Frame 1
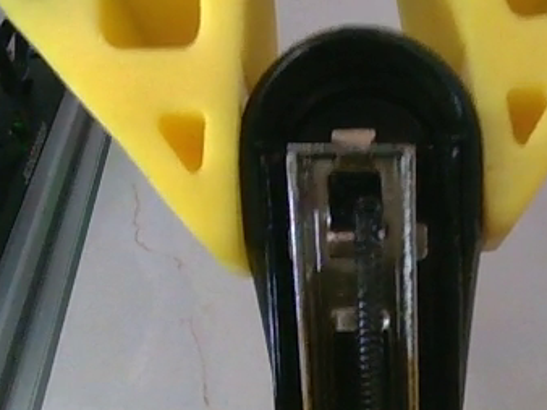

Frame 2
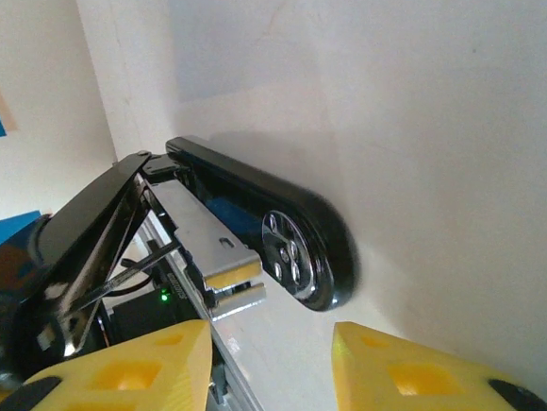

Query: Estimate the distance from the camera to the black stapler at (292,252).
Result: around 10.4 cm
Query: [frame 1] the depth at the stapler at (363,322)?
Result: around 6.7 cm
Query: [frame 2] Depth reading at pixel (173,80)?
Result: around 19.6 cm
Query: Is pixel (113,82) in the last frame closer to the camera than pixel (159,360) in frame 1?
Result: no
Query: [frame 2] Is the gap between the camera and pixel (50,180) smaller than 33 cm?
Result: no
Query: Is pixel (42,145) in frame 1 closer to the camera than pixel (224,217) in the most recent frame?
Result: no
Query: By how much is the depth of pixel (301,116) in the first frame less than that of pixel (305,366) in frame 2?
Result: 8.4 cm
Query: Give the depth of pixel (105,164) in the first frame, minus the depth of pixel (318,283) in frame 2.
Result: 21.6 cm
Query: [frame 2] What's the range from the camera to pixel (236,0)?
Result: around 11.5 cm
